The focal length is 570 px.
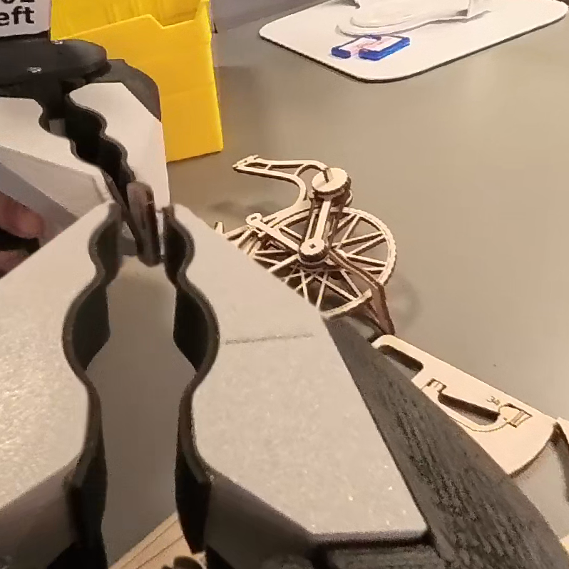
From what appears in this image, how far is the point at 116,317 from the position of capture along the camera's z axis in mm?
273

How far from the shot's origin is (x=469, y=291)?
10.36 inches

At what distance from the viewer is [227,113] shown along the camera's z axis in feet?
1.468

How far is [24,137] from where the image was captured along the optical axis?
0.559 feet

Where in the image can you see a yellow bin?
(126,50)

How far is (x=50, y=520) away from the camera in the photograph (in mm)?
66

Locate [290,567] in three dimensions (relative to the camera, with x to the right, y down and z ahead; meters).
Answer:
(-0.001, 0.030, 0.063)

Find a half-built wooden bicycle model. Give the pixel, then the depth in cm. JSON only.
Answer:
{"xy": [326, 250], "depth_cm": 25.8}

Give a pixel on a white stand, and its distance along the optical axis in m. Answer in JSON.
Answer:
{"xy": [415, 21], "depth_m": 0.510}

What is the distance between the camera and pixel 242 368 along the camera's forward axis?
0.088m

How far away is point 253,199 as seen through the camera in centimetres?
34.3

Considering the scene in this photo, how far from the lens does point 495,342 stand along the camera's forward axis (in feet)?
0.790
